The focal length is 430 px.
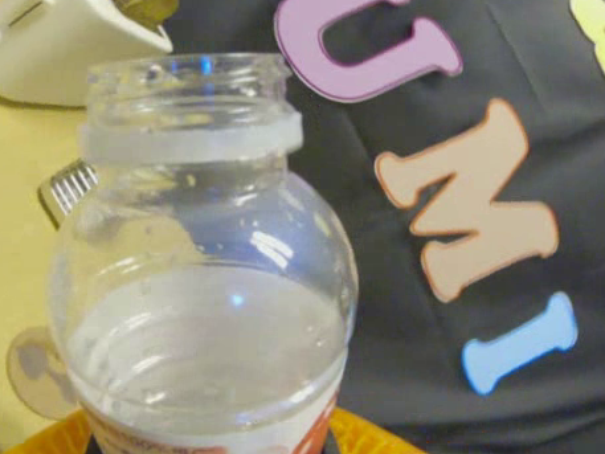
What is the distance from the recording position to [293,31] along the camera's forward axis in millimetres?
724

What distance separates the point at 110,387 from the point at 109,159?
0.050 meters

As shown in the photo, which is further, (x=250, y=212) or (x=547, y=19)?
(x=547, y=19)

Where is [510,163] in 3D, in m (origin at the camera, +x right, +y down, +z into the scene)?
(0.399, -0.137, 0.752)

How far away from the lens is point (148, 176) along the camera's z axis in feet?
0.237

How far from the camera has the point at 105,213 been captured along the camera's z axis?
0.076 metres

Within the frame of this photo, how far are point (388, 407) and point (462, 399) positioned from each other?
171 mm

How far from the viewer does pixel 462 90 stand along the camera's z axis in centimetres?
73.1

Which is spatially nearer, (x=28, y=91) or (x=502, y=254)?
(x=28, y=91)

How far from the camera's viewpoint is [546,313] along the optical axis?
0.810 metres

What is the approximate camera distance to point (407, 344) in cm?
83.3

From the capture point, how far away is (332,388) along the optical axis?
9.1 centimetres

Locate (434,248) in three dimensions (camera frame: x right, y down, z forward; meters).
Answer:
(0.251, 0.044, 0.791)

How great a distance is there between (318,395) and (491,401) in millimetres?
975

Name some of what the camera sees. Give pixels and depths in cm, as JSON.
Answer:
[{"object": "black cloth wall", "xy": [430, 86], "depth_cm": 73.2}, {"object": "bottle", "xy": [205, 301], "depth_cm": 7.4}, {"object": "small round disc", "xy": [36, 372], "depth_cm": 24.6}, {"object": "cream-coloured toaster", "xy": [62, 31], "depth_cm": 31.3}]

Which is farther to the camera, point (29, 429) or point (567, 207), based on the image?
point (567, 207)

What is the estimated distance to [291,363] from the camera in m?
0.079

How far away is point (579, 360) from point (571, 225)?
37.3cm
